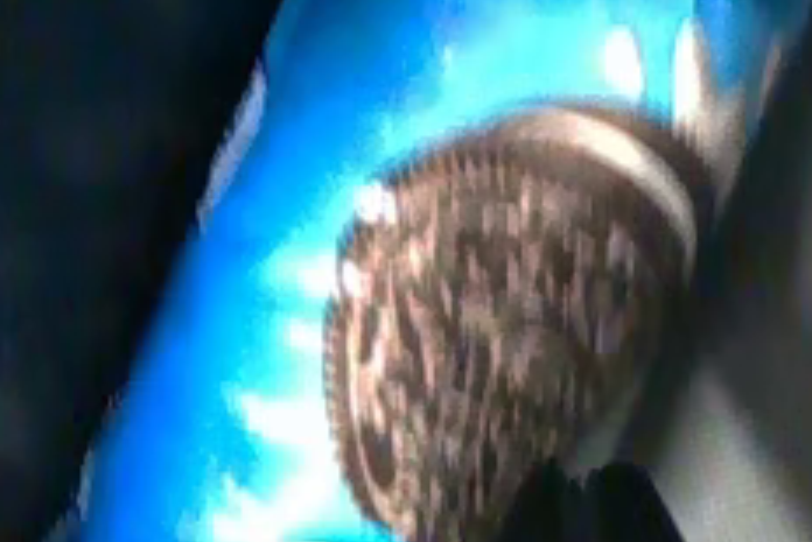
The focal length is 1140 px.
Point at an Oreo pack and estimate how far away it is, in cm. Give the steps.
Position in the image: (526, 43)
Opposite edges: (203, 221), (638, 376)
Span in pixels = √((638 - 203)² + (376 - 221)²) = 462 px
Real span ≈ 3.9 cm
Distance from the camera = focal length · real span / span in pixels = 1140 · 3.9 / 462 = 9.6 cm
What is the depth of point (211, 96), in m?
0.094
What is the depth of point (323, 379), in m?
0.088
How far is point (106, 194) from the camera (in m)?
0.088
